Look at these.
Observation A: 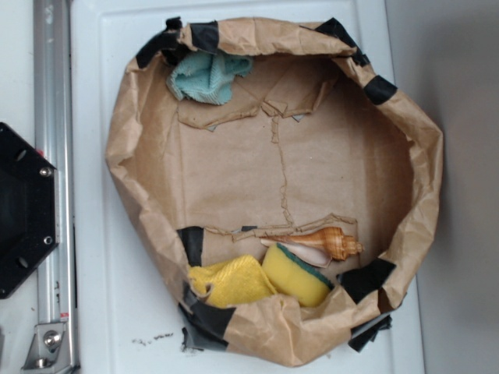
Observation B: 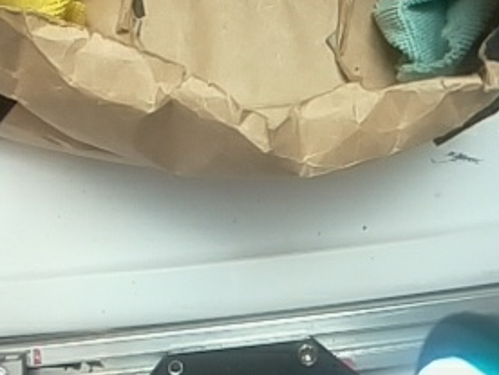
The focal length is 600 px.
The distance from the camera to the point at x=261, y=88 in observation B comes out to 30cm.
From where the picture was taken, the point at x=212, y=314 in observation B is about 30cm away.
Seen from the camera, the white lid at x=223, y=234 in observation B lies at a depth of 31cm.
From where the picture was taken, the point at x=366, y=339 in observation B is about 31cm away.
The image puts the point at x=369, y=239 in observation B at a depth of 31cm.
